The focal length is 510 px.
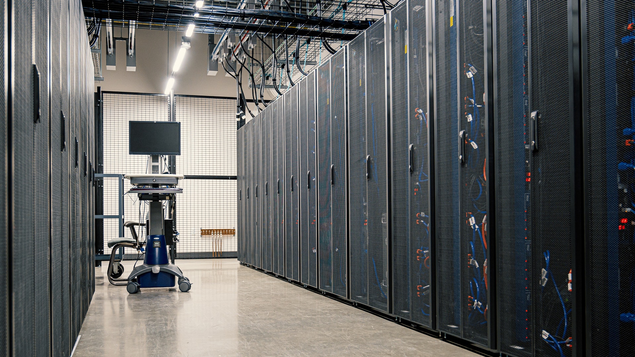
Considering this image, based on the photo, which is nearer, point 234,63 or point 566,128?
point 566,128

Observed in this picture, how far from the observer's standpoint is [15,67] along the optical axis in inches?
58.8

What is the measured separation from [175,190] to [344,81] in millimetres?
2649

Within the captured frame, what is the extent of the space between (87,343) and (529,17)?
132 inches

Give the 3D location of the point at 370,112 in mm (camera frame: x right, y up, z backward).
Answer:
(456, 570, -4363)

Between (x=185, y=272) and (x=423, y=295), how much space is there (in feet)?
18.1

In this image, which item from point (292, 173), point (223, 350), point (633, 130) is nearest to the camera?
point (633, 130)

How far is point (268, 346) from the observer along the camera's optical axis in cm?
326

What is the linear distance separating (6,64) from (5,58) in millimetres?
18

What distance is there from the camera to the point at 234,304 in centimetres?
495

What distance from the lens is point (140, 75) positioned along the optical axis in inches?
397

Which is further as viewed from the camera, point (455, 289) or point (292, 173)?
point (292, 173)

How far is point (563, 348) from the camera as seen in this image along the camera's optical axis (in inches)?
90.6

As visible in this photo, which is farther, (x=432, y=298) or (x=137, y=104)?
(x=137, y=104)

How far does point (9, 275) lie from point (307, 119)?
15.2 ft

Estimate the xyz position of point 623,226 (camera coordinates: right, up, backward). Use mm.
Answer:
(1223, -191, -2029)

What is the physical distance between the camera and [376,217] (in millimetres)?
4262

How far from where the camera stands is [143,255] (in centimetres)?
983

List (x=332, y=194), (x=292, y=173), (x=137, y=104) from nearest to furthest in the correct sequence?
(x=332, y=194)
(x=292, y=173)
(x=137, y=104)

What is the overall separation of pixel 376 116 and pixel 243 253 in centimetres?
562

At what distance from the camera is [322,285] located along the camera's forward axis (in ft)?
18.0

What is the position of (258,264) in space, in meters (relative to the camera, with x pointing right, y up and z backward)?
(-0.96, -1.40, -8.20)

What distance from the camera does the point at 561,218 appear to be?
2350 millimetres
